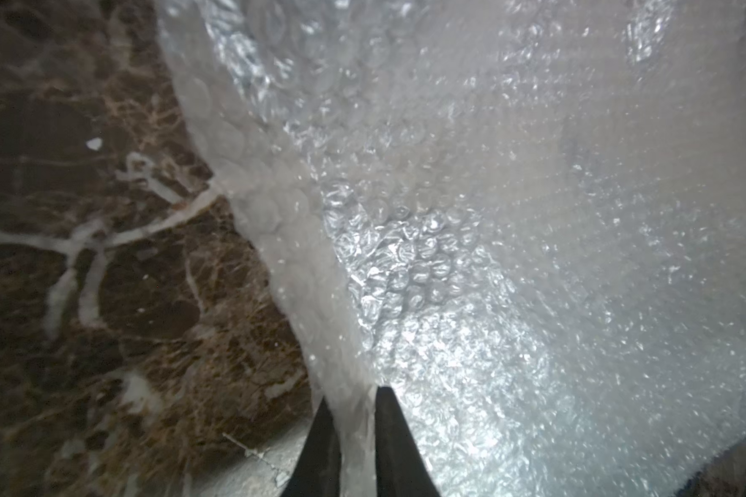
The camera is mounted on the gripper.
The bubble wrap tube sits 10.0 cm from the gripper's fingertips.
